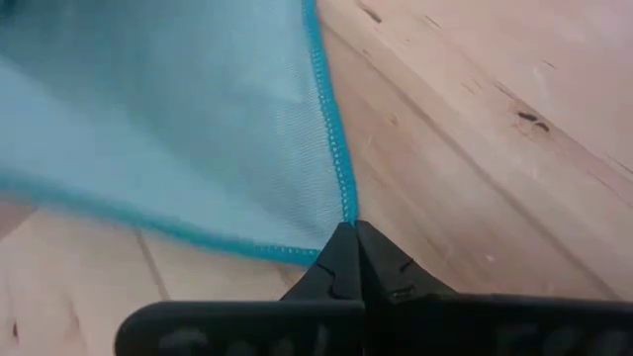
<question>Give me the range from the camera to the spot at (443, 269). Roughly is fine.</question>
<answer>about 0.10 meters</answer>
<question>What's the straight distance from the spot at (275, 222) over to the spot at (533, 160)? Roughly is fine.</question>
<answer>about 0.08 meters</answer>
<question>Which is the more distant of the spot at (65, 232) and the spot at (533, 160)?</question>
<answer>the spot at (65, 232)</answer>
<question>What distance separates the spot at (189, 333) from the camera? Roughly is fine.</question>
<answer>about 0.04 meters</answer>
<question>Which sits in front relative to the camera, the spot at (609, 253) or the spot at (236, 132)?</question>
<answer>the spot at (609, 253)</answer>
